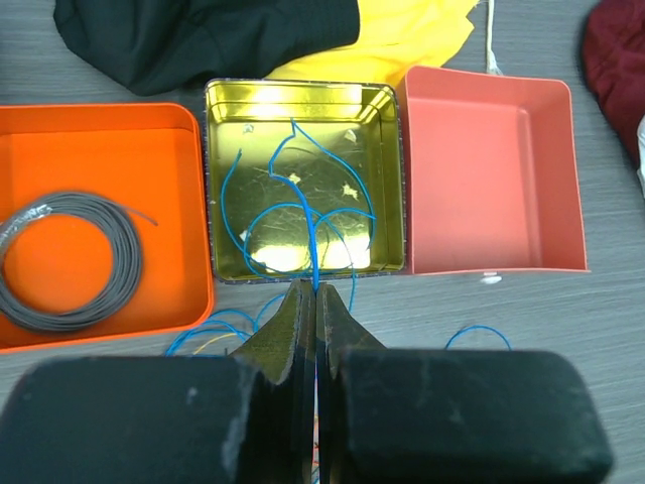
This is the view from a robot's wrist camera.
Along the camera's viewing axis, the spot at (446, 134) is 43.3 cm out.
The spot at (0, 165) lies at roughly 33.8 cm from the camera.
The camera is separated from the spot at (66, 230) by 34.3 cm.
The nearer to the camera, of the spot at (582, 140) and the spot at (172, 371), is the spot at (172, 371).
